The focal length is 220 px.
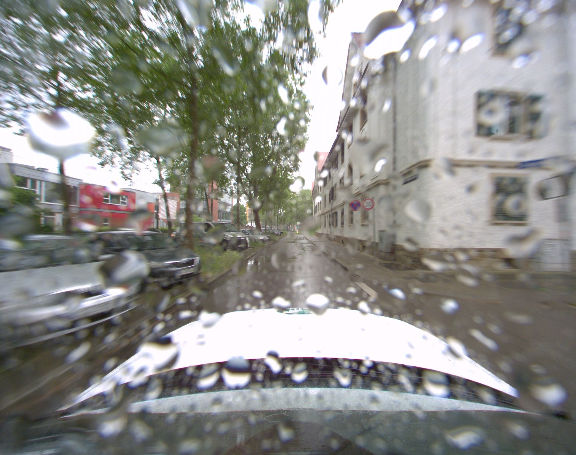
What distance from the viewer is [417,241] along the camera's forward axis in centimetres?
786

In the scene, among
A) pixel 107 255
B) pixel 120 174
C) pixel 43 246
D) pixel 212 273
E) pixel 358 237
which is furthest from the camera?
pixel 120 174

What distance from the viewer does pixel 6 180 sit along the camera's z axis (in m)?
22.0

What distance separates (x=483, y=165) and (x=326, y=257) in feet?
23.2

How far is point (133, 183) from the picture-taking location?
57.0 ft

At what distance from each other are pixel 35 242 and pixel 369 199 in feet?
36.8

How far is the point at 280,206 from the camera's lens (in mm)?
53723

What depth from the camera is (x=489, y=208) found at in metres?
7.61

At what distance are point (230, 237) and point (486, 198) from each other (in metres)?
11.5

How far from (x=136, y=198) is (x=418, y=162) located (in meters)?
42.3

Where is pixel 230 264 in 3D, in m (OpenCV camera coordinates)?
(-2.42, 1.47, 8.49)

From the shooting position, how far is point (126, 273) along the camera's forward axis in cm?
354

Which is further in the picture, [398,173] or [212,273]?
[398,173]

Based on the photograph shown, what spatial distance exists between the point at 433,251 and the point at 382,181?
14.3ft

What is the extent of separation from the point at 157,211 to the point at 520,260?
39.0 meters

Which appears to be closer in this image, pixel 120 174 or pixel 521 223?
pixel 521 223

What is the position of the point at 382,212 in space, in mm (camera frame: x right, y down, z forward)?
(4459, -681, 10584)

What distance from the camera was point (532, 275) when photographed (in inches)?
248

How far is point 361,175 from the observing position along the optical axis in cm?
1332

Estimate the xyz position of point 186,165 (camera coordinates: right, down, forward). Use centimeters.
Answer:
(-458, -260, 938)

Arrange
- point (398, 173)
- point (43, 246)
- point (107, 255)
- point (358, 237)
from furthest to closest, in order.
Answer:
1. point (358, 237)
2. point (398, 173)
3. point (43, 246)
4. point (107, 255)

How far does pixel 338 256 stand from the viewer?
35.0ft

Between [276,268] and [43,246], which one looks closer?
[43,246]
